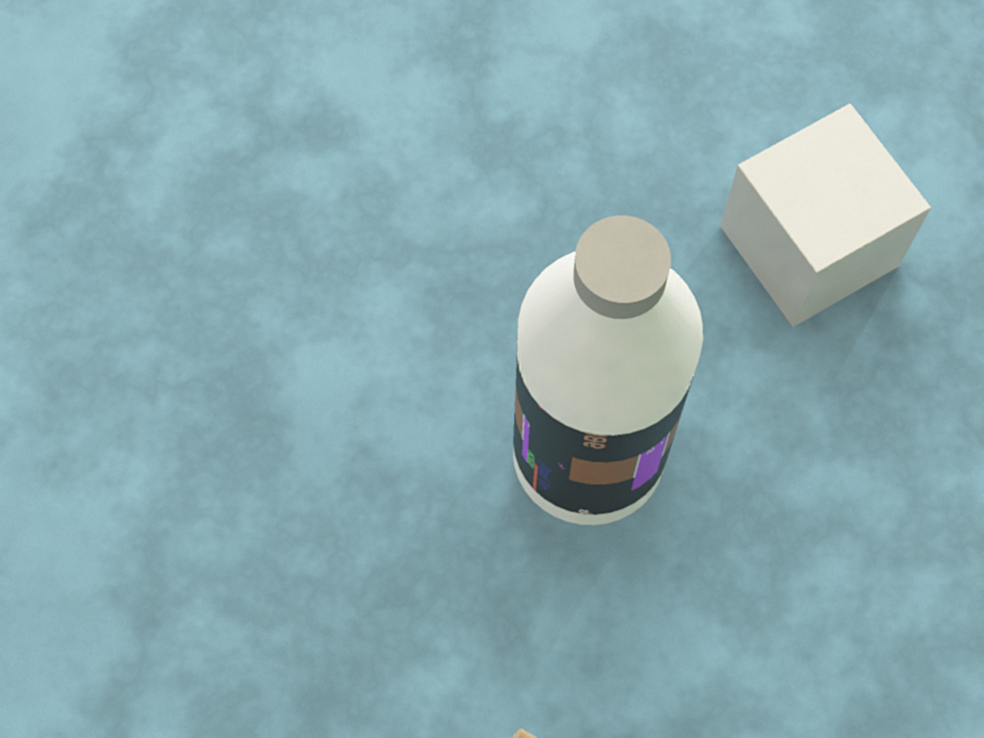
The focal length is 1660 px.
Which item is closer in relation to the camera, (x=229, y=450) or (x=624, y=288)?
(x=624, y=288)

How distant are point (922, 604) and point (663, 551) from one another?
0.106 meters

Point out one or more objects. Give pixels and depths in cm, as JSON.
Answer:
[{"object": "cube", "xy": [823, 214], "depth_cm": 67.2}]

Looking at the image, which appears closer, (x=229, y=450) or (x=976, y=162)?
(x=229, y=450)

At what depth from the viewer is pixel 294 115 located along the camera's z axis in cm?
75.3

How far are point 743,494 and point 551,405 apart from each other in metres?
0.148

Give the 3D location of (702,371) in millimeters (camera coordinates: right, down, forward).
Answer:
(90, 1, 708)

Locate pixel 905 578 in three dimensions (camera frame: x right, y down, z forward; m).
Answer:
(0.168, 0.085, 0.675)

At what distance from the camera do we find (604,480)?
627mm

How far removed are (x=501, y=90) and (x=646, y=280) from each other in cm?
26.5

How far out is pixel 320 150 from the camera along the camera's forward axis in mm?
746

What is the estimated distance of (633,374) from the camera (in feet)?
1.799

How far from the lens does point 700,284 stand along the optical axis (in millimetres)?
723

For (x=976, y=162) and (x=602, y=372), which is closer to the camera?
(x=602, y=372)

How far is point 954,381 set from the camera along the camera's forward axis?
2.318 ft

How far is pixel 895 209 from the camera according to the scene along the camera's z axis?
673mm

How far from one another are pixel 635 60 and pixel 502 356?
0.521 ft

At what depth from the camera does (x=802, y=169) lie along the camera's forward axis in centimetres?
68.0
